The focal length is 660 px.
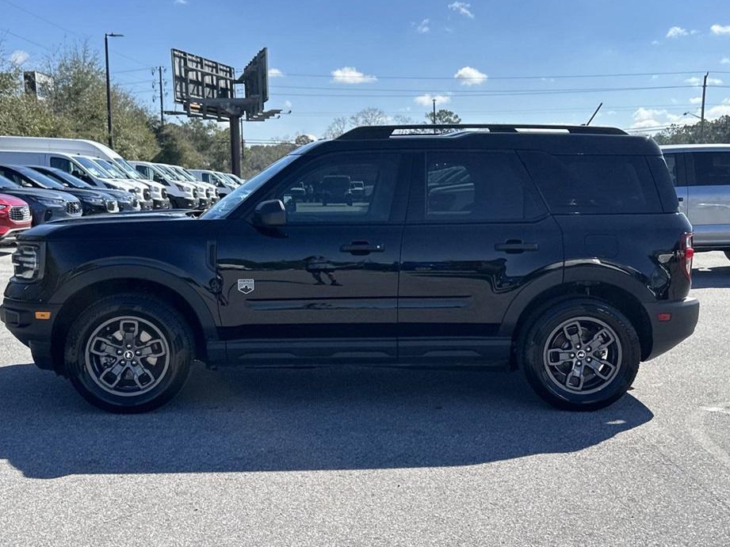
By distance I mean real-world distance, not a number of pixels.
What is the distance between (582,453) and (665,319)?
50.9 inches

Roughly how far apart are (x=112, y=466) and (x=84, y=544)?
2.70 feet

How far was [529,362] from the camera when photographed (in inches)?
182

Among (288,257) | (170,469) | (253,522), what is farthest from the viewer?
(288,257)

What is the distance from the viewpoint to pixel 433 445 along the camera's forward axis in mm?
4100

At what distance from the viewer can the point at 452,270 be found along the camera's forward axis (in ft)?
14.8

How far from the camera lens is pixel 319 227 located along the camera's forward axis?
4463 mm

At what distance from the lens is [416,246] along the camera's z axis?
14.7ft

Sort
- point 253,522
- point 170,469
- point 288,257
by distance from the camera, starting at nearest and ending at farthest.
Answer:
point 253,522
point 170,469
point 288,257

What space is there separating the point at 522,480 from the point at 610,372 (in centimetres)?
144

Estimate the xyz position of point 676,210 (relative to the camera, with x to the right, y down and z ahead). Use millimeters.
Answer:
(2223, -453, 4734)

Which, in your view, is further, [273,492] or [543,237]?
[543,237]

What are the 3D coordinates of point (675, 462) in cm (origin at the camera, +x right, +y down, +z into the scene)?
(180, 110, 386)

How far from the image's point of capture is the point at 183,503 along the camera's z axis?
3336 millimetres

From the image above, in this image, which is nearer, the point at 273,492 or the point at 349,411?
the point at 273,492

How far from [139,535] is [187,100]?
4134 cm

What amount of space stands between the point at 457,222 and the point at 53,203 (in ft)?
37.7

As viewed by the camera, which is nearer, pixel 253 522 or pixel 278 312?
pixel 253 522

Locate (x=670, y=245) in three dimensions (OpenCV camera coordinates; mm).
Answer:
(2135, -194, 4629)

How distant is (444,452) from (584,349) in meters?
1.39

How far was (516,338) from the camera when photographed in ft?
15.5

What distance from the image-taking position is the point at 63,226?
4.53m

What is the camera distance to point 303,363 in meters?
4.55
